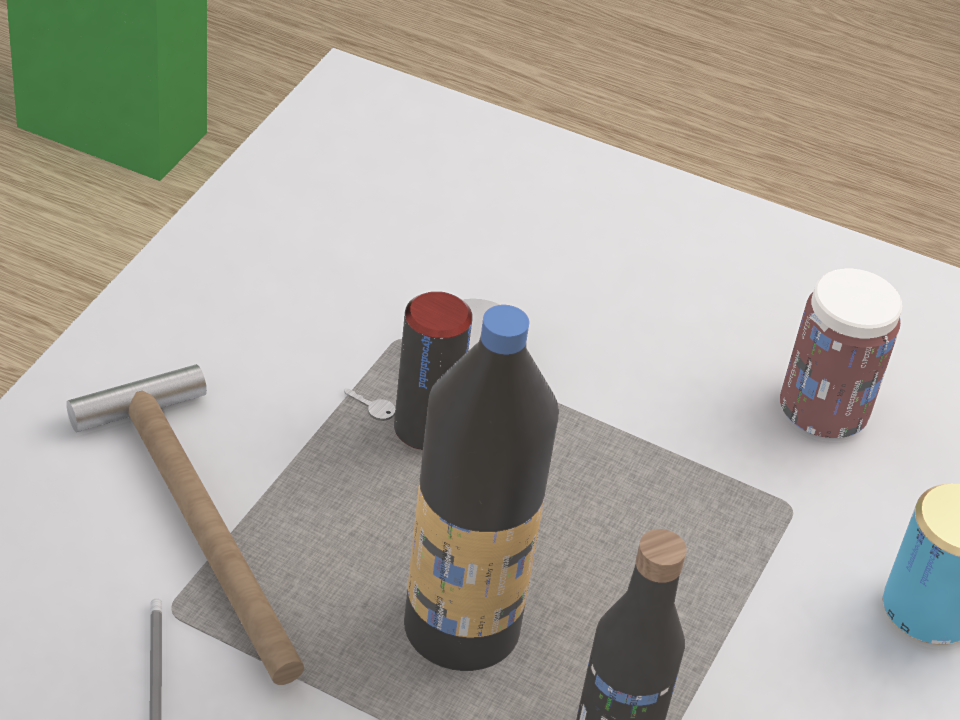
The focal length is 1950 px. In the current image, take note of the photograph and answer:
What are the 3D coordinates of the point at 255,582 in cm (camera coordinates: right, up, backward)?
(-16.6, -16.5, -144.7)

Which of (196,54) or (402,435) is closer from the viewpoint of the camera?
(402,435)

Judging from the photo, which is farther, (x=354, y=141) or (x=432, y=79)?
(x=432, y=79)

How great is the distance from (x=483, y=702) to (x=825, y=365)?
16.16 inches

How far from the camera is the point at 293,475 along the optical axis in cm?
155.8

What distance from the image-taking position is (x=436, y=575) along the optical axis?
137.3 cm

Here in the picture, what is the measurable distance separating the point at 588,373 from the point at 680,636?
16.99 inches

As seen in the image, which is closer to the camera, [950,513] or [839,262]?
[950,513]

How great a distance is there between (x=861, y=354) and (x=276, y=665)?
0.536m

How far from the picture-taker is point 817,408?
1.623 metres

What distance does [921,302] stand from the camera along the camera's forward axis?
1.789 metres

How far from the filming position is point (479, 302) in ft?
5.498

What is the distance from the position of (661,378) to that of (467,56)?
1.579 meters

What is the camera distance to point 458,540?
1.338 metres

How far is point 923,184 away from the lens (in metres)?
3.038

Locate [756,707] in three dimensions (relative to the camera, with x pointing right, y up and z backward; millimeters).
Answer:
(204, -256, -1438)

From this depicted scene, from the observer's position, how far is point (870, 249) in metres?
1.838
